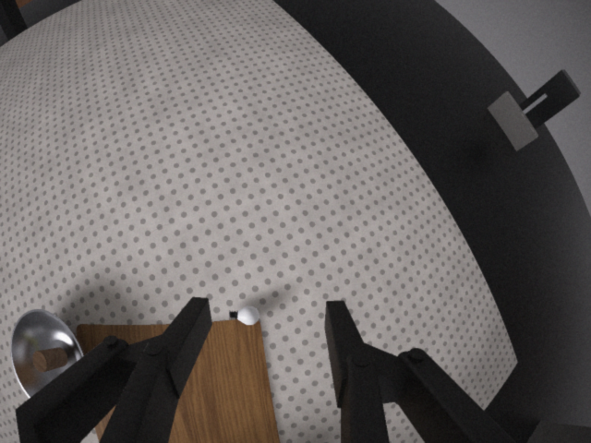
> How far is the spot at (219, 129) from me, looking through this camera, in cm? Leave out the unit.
42.9
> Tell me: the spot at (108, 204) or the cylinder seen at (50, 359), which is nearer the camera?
cylinder seen at (50, 359)
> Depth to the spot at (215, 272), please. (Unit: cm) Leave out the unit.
35.9
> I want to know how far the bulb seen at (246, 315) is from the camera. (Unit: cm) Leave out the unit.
32.6
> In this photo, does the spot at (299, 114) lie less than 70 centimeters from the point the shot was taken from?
yes
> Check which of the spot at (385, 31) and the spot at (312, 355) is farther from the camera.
spot at (385, 31)
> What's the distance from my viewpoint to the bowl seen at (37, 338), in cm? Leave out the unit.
24.5
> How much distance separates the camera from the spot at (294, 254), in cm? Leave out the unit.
39.2
